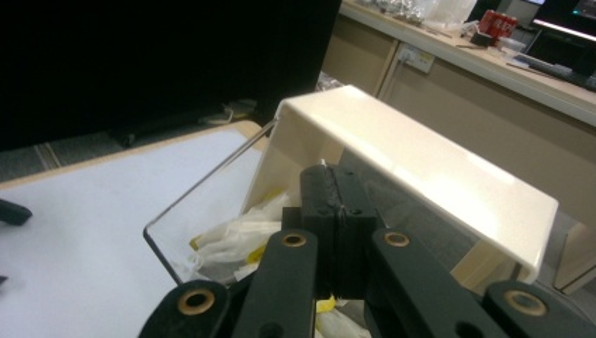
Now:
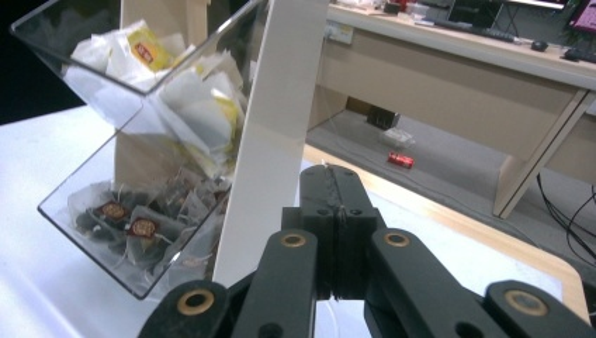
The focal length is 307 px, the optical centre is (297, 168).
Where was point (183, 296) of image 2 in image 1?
on the gripper
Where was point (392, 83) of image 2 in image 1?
[466, 123]
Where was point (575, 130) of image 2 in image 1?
out of view
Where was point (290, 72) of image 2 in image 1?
hidden
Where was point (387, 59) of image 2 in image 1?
[465, 97]
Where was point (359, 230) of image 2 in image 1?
on the gripper
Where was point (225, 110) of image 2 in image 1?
out of view
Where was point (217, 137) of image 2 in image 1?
out of view
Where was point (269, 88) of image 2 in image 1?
out of view
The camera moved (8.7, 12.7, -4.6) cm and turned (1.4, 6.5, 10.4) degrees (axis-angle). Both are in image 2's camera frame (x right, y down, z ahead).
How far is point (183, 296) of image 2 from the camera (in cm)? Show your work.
In image 1: it moves with the camera, so can't triangulate
Estimated depth ≈ 5.6 cm
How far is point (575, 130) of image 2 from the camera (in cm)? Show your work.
In image 1: out of view, so can't triangulate
Estimated depth ≈ 121.0 cm
